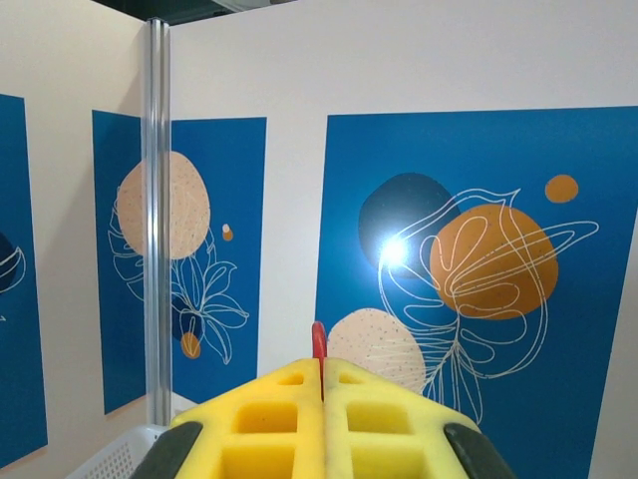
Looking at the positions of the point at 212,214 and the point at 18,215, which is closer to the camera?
the point at 18,215

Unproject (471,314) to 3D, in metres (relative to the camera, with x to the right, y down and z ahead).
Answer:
(0.217, 0.106, 0.550)

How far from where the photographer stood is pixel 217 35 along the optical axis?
73.4 cm

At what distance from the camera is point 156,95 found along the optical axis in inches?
31.21

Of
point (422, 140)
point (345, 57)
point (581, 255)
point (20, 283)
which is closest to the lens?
point (581, 255)

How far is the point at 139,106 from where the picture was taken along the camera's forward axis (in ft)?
2.593

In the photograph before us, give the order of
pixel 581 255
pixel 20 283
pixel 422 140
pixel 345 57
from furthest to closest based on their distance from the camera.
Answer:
pixel 20 283 > pixel 345 57 > pixel 422 140 > pixel 581 255

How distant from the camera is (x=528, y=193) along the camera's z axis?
0.498 m

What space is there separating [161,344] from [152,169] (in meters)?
0.391

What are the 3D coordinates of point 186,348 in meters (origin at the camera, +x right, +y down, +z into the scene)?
(-0.290, 0.243, 0.870)

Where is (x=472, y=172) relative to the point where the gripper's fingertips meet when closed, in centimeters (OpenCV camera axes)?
(20.9, -12.5, 43.7)

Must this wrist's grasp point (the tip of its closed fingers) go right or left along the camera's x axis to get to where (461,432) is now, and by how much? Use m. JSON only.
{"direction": "right", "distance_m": 0.021}

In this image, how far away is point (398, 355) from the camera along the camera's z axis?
24.13 inches

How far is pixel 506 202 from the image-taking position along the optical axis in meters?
0.512

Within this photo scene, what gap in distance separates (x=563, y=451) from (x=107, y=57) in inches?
38.07

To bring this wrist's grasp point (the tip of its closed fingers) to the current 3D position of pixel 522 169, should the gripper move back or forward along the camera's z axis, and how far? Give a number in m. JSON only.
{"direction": "forward", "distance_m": 0.405}

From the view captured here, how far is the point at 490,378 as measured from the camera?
1.786ft

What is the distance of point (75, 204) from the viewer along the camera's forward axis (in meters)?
0.709

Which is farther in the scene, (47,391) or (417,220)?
(47,391)

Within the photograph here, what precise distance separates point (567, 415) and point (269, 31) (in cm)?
73.4

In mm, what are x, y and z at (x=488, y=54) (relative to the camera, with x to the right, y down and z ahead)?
(224, -241, 505)

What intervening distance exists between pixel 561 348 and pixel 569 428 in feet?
0.346

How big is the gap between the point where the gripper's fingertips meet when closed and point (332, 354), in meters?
0.605

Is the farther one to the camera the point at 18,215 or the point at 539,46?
the point at 18,215

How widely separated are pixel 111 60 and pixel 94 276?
413 mm

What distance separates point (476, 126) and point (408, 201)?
0.136 meters

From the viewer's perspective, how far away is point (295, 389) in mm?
75
